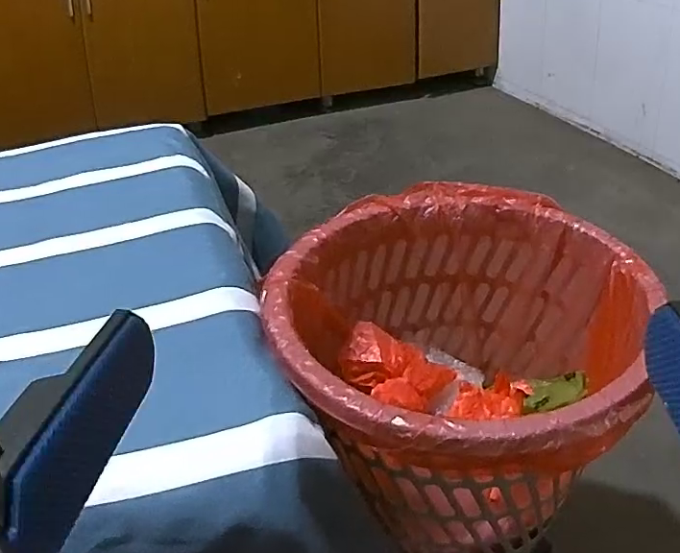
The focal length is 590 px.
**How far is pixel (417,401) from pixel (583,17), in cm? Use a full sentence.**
The direct distance between pixel (417,401) and pixel (583,17) works out to 173.4 cm.

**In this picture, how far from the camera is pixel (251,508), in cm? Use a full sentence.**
The picture puts pixel (251,508) at a depth of 28.3 cm.

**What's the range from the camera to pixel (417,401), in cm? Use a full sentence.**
The depth of pixel (417,401) is 44.0 cm.

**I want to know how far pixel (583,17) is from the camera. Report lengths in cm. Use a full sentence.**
In this image, the depth of pixel (583,17) is roughly 169.8 cm.

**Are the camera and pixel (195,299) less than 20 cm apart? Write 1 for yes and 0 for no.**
0

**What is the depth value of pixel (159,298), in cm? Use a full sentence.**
By my estimate, pixel (159,298) is 40.6 cm from the camera.

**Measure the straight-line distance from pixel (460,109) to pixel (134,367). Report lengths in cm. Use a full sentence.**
distance from pixel (460,109) to pixel (134,367) is roughly 209.7 cm

